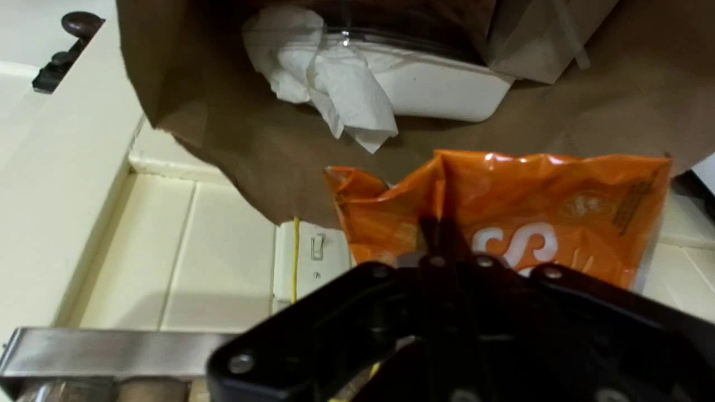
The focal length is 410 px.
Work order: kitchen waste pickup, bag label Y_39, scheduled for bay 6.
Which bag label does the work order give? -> The work order gives the bag label Y_39.
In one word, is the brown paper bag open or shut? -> Open
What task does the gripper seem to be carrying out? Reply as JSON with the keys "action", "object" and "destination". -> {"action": "put in", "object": "orange packet", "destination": "brown paper bag"}
I wonder if pixel <502, 57> is further away from the camera than pixel <13, 54>. True or false? -> False.
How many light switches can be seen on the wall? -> Just one
I'd like the distance from the camera to the crumpled white napkin at <357, 100>. Round it. Reply in plain English. -> Along the camera's viewing axis, the crumpled white napkin at <357, 100> is 11 in out.
